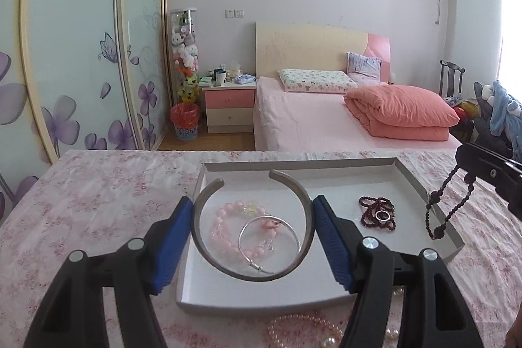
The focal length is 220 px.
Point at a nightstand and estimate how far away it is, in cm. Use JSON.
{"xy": [229, 104], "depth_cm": 191.7}
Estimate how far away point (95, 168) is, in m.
0.346
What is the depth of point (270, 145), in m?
1.097
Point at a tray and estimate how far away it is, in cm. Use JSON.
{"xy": [205, 289], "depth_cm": 18.0}
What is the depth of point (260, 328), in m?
0.147
